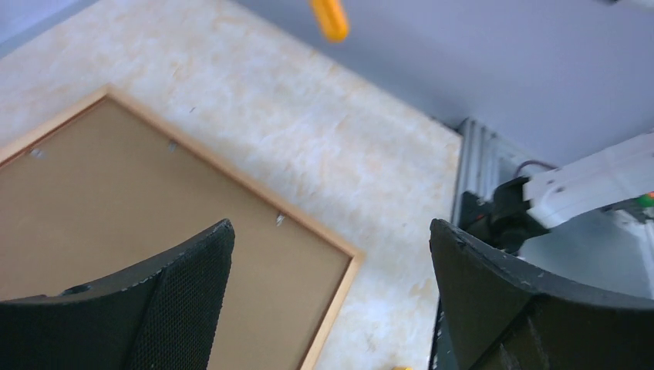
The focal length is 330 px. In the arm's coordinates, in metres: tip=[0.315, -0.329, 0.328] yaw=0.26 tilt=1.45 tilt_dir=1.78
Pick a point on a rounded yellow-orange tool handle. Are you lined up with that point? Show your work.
Rounded yellow-orange tool handle: at (328, 18)
Spot straight below the gripper: (245, 333)
Gap right in the picture ≈ -0.010 m (as if seen from straight overhead; perspective puts the point's pixel right of the landing spot)
Gap up in the picture ≈ 0.127 m
Picture right, in the arm's axes = (cos(yaw), sin(yaw)) = (cos(0.26), sin(0.26)) = (0.966, 0.257)
Picture up, in the arm's axes = (-sin(yaw), cos(yaw)) = (-0.257, 0.966)
Move = gap right × picture right + gap up × picture up = -0.010 × (0.966, 0.257) + 0.127 × (-0.257, 0.966) = (-0.042, 0.120) m
Goal = tip + move = (0.315, -0.329) + (-0.042, 0.120) = (0.273, -0.209) m
Length of the move = √((-0.042)² + 0.120²) = 0.127 m
Lined up (within 0.02 m)? 0.127 ≥ 0.02, so no
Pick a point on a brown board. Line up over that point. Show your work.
Brown board: at (114, 185)
Spot straight below the gripper: (245, 333)
Gap right in the picture ≈ -0.183 m
Gap up in the picture ≈ 0.155 m
Picture right, in the arm's axes = (cos(yaw), sin(yaw)) = (cos(0.26), sin(0.26)) = (0.966, 0.257)
Picture up, in the arm's axes = (-sin(yaw), cos(yaw)) = (-0.257, 0.966)
Move = gap right × picture right + gap up × picture up = -0.183 × (0.966, 0.257) + 0.155 × (-0.257, 0.966) = (-0.217, 0.103) m
Goal = tip + move = (0.315, -0.329) + (-0.217, 0.103) = (0.098, -0.226) m
Length of the move = √((-0.217)² + 0.103²) = 0.240 m
Already lined up (within 0.02 m)? 0.240 ≥ 0.02, so no
